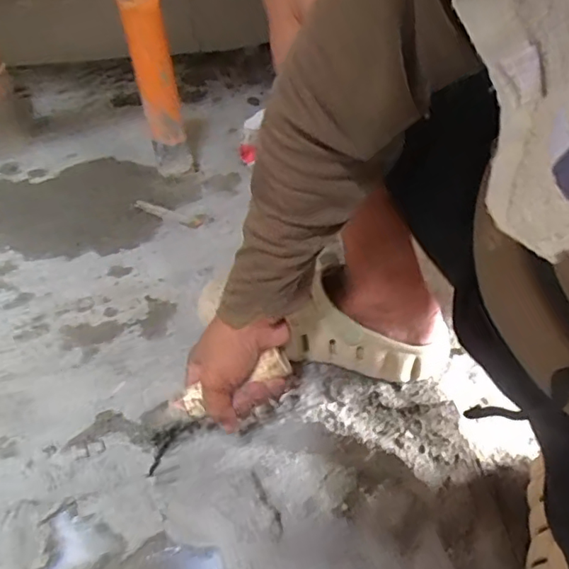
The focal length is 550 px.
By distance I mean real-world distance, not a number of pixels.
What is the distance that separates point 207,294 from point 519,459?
384mm

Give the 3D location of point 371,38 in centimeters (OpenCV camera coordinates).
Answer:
(4.7, -13.2, 29.2)

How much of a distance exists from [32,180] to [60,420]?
507 millimetres

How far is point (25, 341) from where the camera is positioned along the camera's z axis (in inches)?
27.22

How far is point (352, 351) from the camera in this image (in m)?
0.608

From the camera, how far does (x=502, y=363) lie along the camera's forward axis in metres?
0.380

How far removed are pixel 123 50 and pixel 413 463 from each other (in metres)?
1.109

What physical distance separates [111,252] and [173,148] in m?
0.198

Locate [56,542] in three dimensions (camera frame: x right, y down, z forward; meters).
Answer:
(-0.190, 0.215, 0.462)

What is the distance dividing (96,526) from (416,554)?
0.911 ft

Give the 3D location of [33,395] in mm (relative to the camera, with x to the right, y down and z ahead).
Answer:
(-280, 125, 617)

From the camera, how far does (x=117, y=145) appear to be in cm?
102.9

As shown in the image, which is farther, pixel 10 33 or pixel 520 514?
pixel 10 33

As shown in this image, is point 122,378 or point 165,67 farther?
point 165,67

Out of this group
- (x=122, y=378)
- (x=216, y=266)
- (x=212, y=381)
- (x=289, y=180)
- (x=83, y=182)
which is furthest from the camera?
(x=83, y=182)

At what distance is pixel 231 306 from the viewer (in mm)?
455

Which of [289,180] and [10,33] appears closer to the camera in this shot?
[289,180]

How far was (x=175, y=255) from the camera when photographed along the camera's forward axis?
31.79 inches

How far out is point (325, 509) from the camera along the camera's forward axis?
1.704ft

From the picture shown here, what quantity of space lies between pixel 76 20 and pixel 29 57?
0.582 ft

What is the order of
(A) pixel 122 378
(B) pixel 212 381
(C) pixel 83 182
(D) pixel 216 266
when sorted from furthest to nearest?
(C) pixel 83 182 → (D) pixel 216 266 → (A) pixel 122 378 → (B) pixel 212 381

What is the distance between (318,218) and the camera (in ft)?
1.335

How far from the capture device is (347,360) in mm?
618
